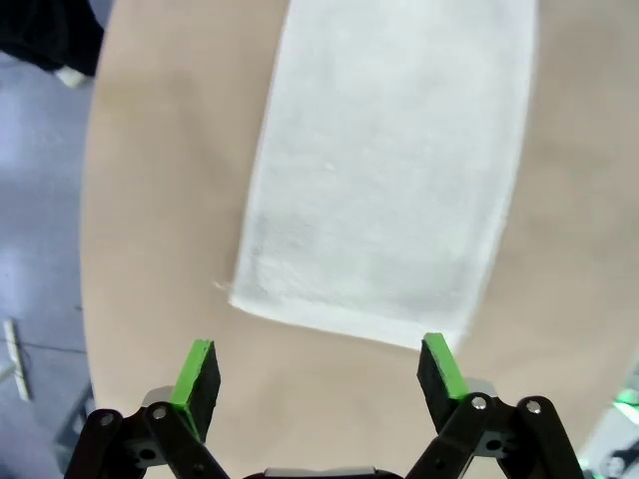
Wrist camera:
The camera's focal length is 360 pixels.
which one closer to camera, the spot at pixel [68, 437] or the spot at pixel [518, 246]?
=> The spot at pixel [518, 246].
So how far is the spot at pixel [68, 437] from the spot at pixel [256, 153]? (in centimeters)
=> 138.4 centimeters.
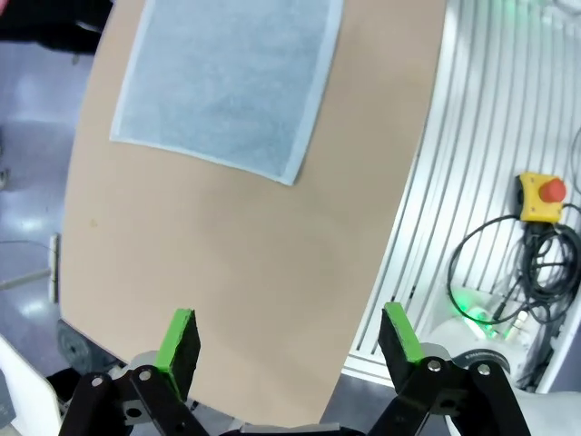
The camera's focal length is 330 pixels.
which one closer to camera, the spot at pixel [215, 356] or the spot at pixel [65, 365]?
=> The spot at pixel [215, 356].
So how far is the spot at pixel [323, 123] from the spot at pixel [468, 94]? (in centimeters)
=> 29.3 centimeters.
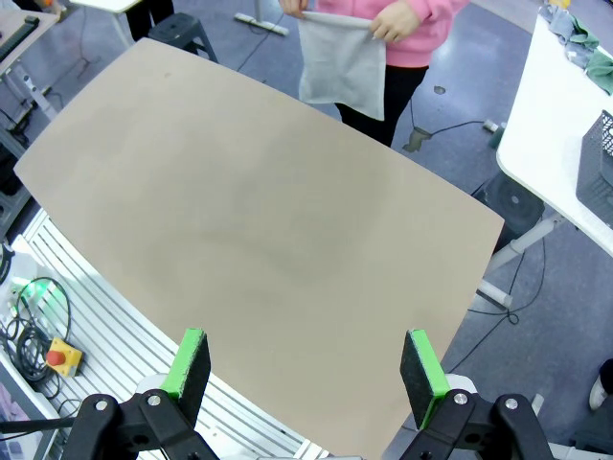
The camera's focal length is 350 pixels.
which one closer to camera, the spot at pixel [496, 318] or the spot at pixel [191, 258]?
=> The spot at pixel [191, 258].
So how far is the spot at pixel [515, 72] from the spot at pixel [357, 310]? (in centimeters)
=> 251.6 centimeters.
